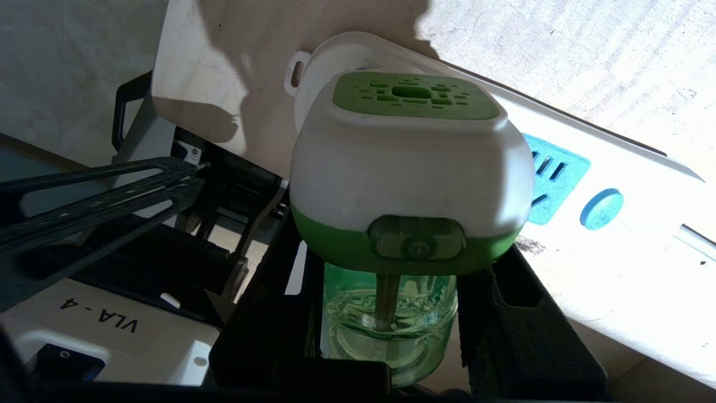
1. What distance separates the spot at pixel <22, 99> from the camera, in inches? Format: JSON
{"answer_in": 40.3}
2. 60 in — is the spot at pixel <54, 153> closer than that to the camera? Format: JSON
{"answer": true}
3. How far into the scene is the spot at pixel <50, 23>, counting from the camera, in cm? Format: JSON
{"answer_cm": 91.2}
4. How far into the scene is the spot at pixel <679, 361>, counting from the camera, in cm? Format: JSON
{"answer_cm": 23.7}
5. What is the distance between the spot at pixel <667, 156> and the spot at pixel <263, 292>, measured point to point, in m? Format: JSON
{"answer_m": 0.187}
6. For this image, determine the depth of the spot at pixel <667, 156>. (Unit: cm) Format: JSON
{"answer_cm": 16.1}
